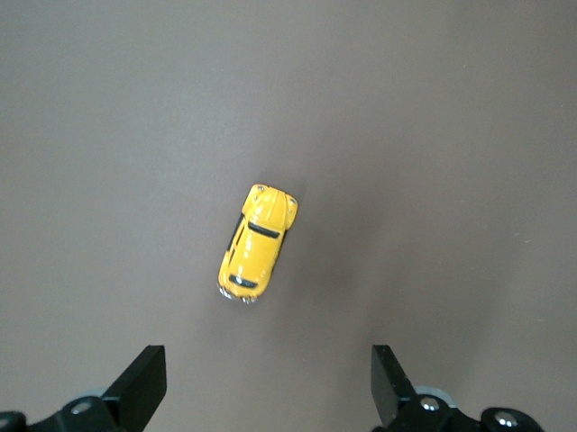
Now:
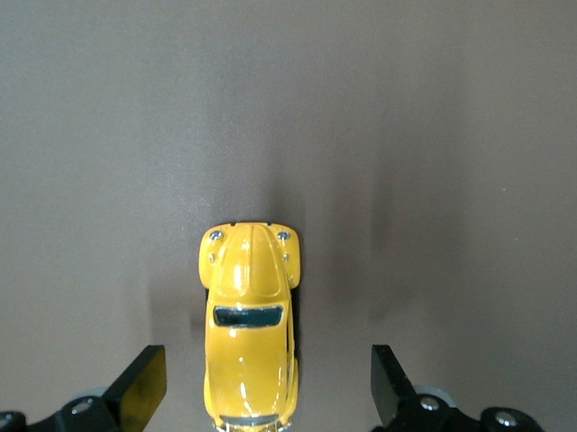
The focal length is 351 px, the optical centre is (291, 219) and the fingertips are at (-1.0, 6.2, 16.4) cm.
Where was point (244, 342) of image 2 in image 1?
[256, 240]
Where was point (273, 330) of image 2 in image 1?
[273, 241]
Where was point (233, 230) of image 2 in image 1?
[268, 189]
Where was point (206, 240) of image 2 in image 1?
[254, 189]
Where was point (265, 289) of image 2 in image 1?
[274, 222]
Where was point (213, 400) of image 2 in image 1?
[228, 265]
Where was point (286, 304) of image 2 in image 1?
[282, 233]
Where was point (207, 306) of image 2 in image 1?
[244, 219]
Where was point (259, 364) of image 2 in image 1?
[259, 252]
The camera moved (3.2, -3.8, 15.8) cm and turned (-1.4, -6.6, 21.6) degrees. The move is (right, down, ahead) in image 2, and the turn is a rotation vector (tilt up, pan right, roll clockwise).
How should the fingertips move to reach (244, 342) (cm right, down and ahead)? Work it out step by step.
In image 1: (256, 240)
Lens distortion: small
With the camera's turn undone = (256, 240) rotated by (1.4, 6.6, -21.6) degrees = (304, 235)
Parallax in y = 235 - 342 = -107 px
Pixels from centre = 235 - 219 = 16 px
Depth = (focal length * move down - pixels from centre * move ahead) / parallax = (351 * (-3.8) - 16 * 15.8) / (-107) = (-1333.8 - 252.8) / (-107) = -1586.6 / (-107) = 14.8 cm
Right of the camera = (x - centre x) * depth / focal length = (244 - 291) * 14.8 / 351 = -2.0 cm
Down from the camera = (y - centre y) * depth / focal length = (342 - 219) * 14.8 / 351 = 5.2 cm
From the fingertips = (right, down, depth) - fingertips = (-2.0, 5.2, 14.8) - (-1.0, 6.2, 16.4) = (-1.0, -1.0, -1.6) cm
Between the fingers? maybe
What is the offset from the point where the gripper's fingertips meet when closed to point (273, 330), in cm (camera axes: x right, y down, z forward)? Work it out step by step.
In image 1: (273, 241)
Lens distortion: small
With the camera's turn undone = (273, 241) rotated by (1.4, 6.6, -21.6) degrees = (320, 230)
Parallax in y = 230 - 330 = -100 px
Pixels from centre = 230 - 219 = 11 px
Depth = (focal length * move down - pixels from centre * move ahead) / parallax = (351 * (-3.8) - 11 * 15.8) / (-100) = (-1333.8 - 173.8) / (-100) = -1507.6 / (-100) = 15.1 cm
Right of the camera = (x - centre x) * depth / focal length = (273 - 291) * 15.1 / 351 = -0.8 cm
Down from the camera = (y - centre y) * depth / focal length = (330 - 219) * 15.1 / 351 = 4.8 cm
From the fingertips = (right, down, depth) - fingertips = (-0.8, 4.8, 15.1) - (-1.0, 6.2, 16.4) = (0.2, -1.4, -1.3) cm
Between the fingers? maybe
